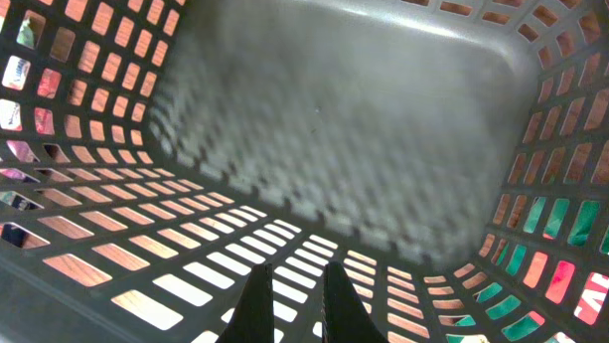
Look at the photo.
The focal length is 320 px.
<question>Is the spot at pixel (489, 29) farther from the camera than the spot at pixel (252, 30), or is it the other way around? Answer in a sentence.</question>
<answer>Looking at the spot at pixel (489, 29) and the spot at pixel (252, 30), the one further back is the spot at pixel (252, 30).</answer>
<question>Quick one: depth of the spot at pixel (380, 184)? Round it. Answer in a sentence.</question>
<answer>From where the picture was taken, the spot at pixel (380, 184) is about 0.31 m away.</answer>
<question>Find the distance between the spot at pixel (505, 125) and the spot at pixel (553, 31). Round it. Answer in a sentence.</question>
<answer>The real-world distance between the spot at pixel (505, 125) and the spot at pixel (553, 31) is approximately 0.08 m.</answer>
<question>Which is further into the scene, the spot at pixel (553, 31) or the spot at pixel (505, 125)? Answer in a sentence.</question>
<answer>When the spot at pixel (553, 31) and the spot at pixel (505, 125) are compared by camera distance, the farther is the spot at pixel (505, 125).</answer>
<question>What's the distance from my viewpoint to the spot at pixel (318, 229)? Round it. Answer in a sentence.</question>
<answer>The range from the camera to the spot at pixel (318, 229) is 0.32 m.</answer>
